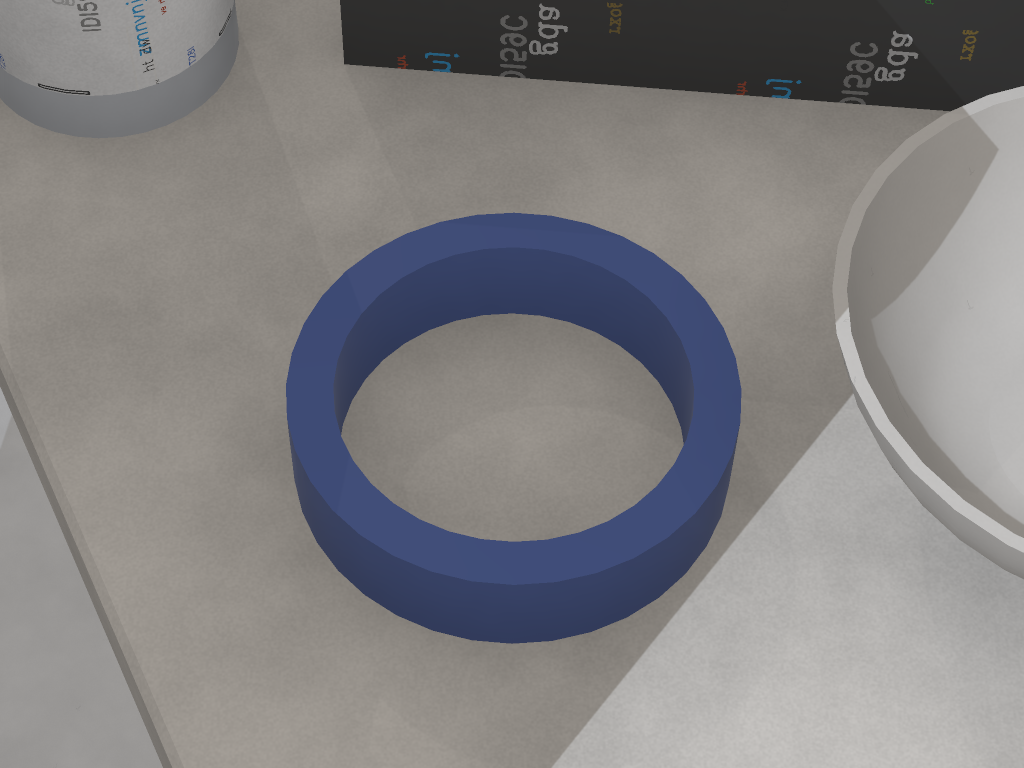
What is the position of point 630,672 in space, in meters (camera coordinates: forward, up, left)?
(0.441, -0.059, -0.024)

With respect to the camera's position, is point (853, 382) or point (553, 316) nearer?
point (853, 382)

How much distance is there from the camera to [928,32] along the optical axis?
1.678ft

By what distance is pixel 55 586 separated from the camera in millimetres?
1503

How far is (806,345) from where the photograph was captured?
491mm

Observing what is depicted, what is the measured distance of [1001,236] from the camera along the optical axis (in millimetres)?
487

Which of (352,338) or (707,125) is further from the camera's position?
(707,125)

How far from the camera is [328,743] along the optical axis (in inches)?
16.96

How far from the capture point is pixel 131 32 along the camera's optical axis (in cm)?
49.8

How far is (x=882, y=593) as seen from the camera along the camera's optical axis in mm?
453

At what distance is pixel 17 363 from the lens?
48.4cm

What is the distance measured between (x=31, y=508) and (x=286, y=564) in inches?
44.32

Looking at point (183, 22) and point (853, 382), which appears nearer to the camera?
point (853, 382)

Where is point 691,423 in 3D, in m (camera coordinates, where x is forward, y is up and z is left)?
(0.448, -0.008, -0.037)

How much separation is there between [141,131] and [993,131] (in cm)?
20.3

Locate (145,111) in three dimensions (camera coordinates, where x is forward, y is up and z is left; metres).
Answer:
(0.520, 0.066, 0.089)

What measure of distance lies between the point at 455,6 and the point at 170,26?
68 millimetres

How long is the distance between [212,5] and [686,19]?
0.372 ft

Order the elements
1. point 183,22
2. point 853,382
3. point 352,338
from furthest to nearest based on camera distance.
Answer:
point 183,22 → point 352,338 → point 853,382

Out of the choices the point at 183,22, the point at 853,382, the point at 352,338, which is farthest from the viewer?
the point at 183,22

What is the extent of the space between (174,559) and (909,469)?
0.507 feet

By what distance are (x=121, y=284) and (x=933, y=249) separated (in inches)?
7.29

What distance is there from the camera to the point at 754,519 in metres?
0.463
